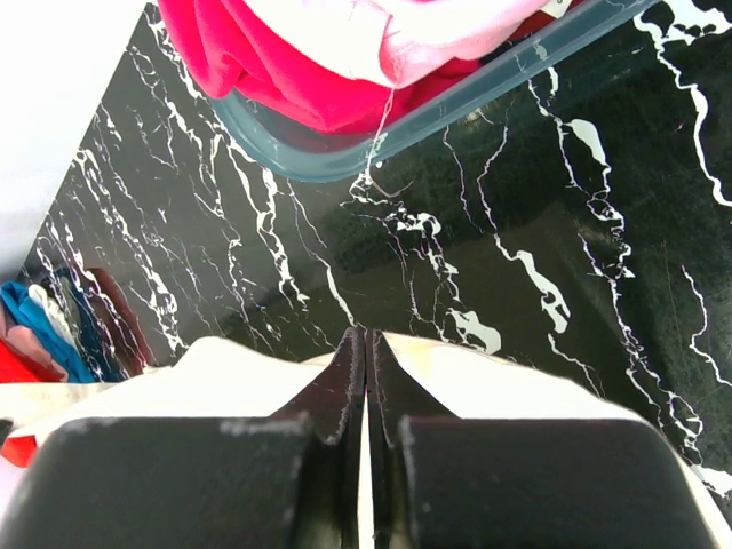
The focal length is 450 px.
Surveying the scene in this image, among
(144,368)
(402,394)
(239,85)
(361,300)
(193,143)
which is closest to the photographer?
(402,394)

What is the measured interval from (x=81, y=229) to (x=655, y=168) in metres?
0.60

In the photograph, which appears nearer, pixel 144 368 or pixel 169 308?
pixel 169 308

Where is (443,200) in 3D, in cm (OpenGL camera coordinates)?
(4.4, 4.8, -27.1)

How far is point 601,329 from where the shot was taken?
0.793ft

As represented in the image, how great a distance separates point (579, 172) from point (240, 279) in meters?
0.29

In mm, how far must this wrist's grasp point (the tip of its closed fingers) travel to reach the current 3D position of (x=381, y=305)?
173

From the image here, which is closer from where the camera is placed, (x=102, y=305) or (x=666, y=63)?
(x=666, y=63)

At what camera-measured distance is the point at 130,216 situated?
47.6 centimetres

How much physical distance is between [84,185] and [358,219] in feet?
1.27

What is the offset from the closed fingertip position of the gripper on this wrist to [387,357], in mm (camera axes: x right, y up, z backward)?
(6, 0, 36)

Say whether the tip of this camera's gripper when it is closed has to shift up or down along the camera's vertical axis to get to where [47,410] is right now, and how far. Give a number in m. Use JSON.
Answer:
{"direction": "down", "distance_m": 0.123}

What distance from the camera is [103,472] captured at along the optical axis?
3.1 cm

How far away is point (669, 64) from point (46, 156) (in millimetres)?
567

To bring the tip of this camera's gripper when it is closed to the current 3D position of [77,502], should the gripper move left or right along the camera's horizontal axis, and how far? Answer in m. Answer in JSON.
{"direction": "left", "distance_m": 0.018}

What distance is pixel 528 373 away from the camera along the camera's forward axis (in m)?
0.27

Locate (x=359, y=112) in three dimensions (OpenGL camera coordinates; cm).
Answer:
(-0.5, 7.6, -20.3)

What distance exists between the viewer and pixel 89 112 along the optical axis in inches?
17.84

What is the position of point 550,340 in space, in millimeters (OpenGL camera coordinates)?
(104, -35, -259)

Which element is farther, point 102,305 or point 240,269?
point 102,305

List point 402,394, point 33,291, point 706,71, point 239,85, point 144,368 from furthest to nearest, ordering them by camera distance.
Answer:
point 33,291 > point 144,368 > point 239,85 > point 706,71 > point 402,394

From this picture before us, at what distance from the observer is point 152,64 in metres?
0.38

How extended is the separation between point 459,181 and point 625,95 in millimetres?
91

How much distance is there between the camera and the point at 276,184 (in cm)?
34.4

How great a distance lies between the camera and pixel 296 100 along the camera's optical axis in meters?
0.21

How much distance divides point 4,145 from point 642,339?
22.38 inches

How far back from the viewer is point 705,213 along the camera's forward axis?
0.20 m
